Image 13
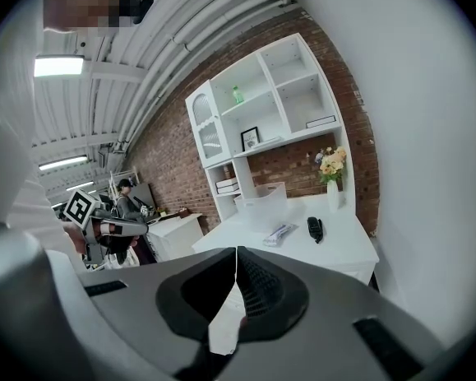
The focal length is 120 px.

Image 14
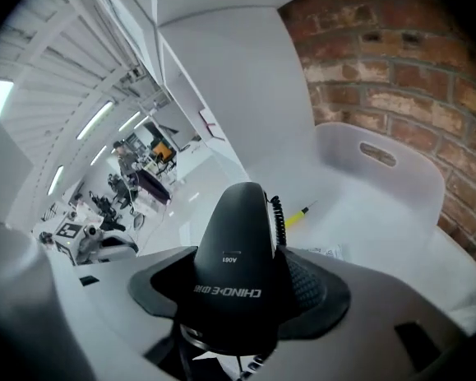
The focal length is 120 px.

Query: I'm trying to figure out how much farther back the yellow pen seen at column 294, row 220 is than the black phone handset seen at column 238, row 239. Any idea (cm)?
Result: Approx. 25.5 centimetres.
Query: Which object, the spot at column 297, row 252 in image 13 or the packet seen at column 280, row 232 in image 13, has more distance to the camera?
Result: The packet seen at column 280, row 232 in image 13.
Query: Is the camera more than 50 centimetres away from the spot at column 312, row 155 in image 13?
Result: Yes.
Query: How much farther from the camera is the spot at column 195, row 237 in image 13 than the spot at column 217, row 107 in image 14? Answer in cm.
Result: 137.9 centimetres.
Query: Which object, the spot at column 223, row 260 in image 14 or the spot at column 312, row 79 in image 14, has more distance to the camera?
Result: The spot at column 312, row 79 in image 14.
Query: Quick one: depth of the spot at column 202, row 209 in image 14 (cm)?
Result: Approx. 61.8 centimetres.
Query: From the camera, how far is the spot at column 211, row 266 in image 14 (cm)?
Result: Approx. 8.4 centimetres.
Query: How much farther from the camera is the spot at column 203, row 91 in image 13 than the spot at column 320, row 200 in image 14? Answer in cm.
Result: 45.6 centimetres.
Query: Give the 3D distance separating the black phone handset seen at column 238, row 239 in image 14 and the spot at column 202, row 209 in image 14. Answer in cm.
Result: Approx. 55.4 centimetres.
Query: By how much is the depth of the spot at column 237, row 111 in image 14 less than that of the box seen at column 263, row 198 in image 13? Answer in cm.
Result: 49.1 centimetres.
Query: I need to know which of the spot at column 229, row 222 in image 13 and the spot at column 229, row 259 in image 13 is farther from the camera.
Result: The spot at column 229, row 222 in image 13.
